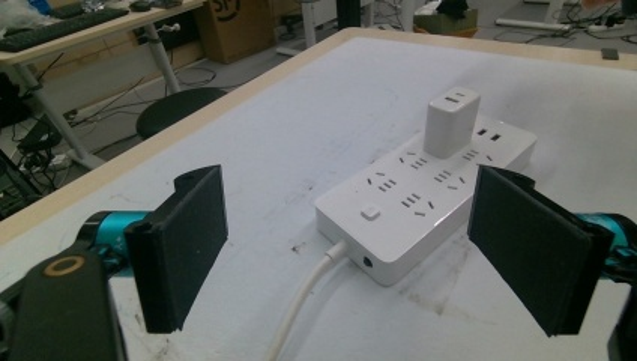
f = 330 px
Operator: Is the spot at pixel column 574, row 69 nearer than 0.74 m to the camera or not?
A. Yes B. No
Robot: A. Yes
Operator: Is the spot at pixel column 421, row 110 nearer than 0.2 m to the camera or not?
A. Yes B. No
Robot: B. No
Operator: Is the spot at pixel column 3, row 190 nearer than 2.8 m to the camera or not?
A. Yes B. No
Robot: A. Yes
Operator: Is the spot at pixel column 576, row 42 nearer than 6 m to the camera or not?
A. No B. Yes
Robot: B. Yes
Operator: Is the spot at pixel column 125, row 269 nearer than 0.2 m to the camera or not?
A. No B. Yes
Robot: B. Yes
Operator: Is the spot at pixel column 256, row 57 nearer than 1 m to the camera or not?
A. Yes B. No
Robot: B. No
